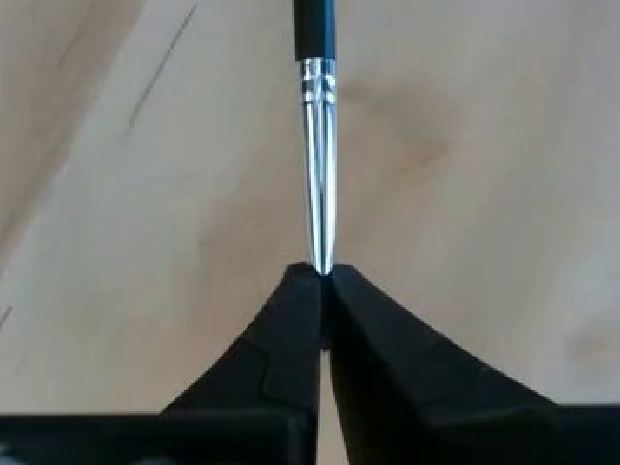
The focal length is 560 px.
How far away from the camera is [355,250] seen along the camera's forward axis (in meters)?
0.139

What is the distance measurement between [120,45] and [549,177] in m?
0.112

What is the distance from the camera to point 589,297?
0.146 metres

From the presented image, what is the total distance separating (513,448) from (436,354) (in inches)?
1.12

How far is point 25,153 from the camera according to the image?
131 mm

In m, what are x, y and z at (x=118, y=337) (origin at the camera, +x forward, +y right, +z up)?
(0.133, -0.045, -0.025)

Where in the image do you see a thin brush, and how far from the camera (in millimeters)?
(316, 82), 110 millimeters

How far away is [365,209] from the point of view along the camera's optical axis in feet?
0.459

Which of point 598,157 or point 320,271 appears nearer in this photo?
point 320,271

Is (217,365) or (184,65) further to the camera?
(184,65)

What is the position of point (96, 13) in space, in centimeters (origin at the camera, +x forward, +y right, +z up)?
(13.3, -5.3, 5.4)

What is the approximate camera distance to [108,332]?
0.133 metres

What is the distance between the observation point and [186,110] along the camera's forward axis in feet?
0.443

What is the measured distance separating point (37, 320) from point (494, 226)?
11.3 centimetres

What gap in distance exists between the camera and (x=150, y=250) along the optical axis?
134 mm

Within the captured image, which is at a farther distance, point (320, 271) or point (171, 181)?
point (171, 181)

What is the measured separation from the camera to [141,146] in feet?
0.439
